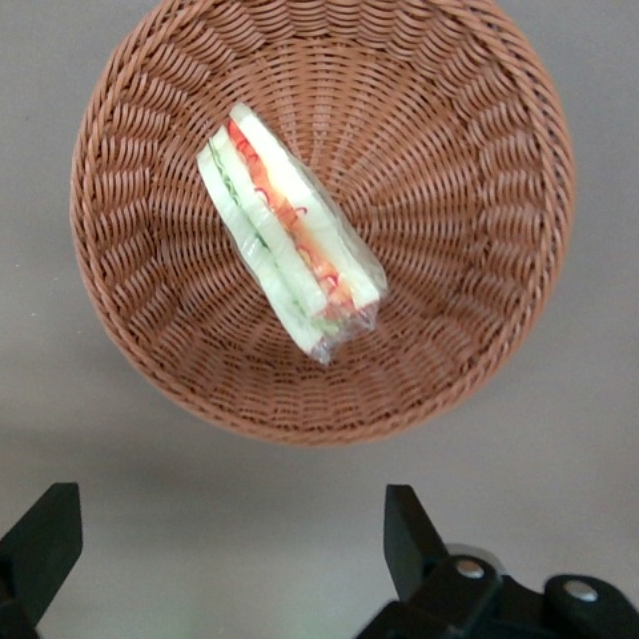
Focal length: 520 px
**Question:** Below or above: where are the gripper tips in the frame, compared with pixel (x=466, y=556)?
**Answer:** above

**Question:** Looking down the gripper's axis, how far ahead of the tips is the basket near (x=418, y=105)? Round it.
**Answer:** 7 inches

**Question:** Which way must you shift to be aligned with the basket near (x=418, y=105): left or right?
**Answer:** right

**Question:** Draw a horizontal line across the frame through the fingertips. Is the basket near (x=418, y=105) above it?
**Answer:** yes

